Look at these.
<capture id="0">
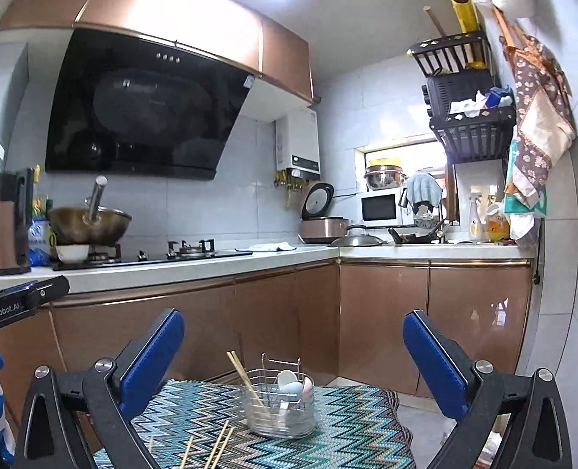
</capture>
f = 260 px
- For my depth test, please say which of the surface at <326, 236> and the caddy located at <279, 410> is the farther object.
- The surface at <326, 236>.
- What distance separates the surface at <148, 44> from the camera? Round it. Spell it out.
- Sixty-seven centimetres.
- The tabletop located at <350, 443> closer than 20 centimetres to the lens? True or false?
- False.
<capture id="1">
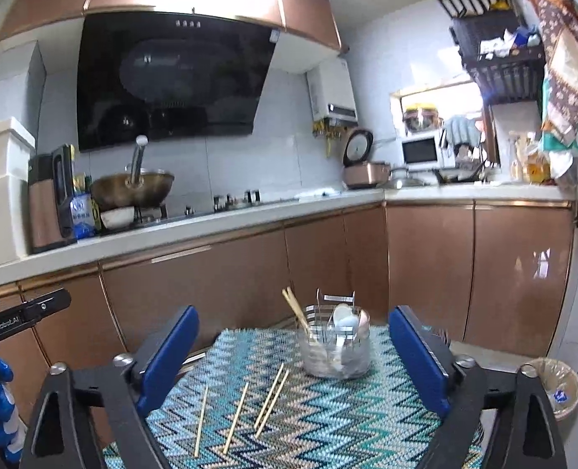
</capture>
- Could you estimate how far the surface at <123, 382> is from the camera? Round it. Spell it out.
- Six centimetres.
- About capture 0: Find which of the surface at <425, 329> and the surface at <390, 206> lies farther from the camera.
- The surface at <390, 206>.
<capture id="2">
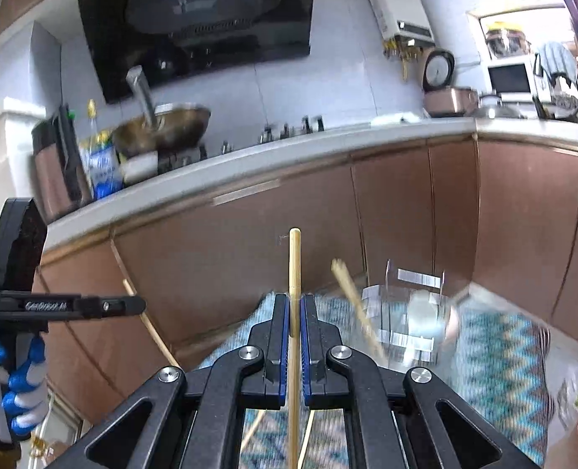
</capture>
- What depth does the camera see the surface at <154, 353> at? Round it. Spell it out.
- Fifty-five centimetres.
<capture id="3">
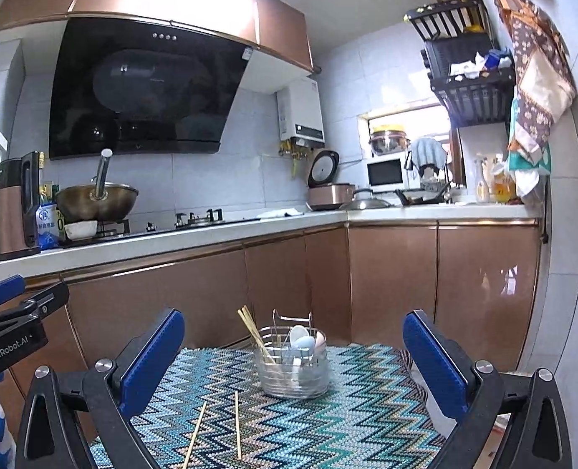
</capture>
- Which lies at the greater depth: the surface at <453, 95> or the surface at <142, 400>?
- The surface at <453, 95>.
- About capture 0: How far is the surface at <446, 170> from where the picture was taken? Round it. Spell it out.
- One hundred twenty-seven centimetres.
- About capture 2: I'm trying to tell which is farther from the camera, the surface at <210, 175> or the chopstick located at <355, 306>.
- The surface at <210, 175>.
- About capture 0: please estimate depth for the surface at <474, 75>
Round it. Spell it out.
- Eighty centimetres.
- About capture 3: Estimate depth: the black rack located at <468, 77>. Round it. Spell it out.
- Sixty-seven centimetres.
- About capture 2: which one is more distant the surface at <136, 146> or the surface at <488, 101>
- The surface at <488, 101>.
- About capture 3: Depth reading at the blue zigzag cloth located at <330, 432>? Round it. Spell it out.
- Thirty-four centimetres.
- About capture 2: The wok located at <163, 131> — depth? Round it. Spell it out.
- Fifty-seven centimetres.
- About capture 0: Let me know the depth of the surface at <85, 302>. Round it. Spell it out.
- Forty-six centimetres.
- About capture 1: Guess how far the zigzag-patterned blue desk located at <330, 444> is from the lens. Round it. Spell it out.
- Thirty centimetres.
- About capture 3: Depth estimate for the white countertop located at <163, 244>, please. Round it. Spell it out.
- Sixty-two centimetres.
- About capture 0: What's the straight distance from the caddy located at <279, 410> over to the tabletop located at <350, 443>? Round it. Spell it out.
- Sixteen centimetres.
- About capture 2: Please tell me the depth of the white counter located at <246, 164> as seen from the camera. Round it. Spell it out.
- Fifty-one centimetres.
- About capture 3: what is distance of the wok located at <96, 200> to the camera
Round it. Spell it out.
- Sixty-one centimetres.
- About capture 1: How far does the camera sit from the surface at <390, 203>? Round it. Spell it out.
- One hundred fifteen centimetres.
